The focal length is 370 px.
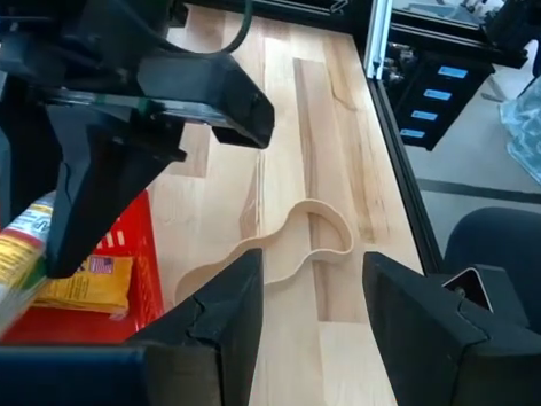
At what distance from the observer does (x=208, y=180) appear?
317 millimetres

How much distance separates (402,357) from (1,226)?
0.181m

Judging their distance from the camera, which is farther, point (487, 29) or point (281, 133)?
point (487, 29)

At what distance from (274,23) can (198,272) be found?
1.291 ft

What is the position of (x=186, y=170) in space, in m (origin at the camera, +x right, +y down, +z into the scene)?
(-0.072, -0.028, 0.320)

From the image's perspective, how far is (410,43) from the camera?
545 millimetres

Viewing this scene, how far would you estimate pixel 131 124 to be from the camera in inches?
5.86

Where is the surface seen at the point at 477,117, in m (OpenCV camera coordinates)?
(1.184, -0.489, 2.089)

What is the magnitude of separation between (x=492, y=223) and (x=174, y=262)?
683 mm

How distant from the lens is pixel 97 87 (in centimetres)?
15.5

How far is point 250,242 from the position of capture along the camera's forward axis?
0.923 ft

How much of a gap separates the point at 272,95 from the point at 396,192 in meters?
0.169

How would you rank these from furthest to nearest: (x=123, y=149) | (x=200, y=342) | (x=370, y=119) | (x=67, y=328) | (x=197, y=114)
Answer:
(x=370, y=119) > (x=67, y=328) > (x=123, y=149) > (x=197, y=114) > (x=200, y=342)

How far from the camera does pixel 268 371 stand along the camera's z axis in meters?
0.230

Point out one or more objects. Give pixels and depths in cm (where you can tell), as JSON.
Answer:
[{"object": "tan rubber band", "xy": [293, 232]}, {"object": "counter", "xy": [334, 170], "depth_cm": 35.4}]

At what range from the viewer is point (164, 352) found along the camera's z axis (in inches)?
1.59

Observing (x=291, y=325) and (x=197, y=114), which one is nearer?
(x=197, y=114)

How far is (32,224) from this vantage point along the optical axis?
163mm
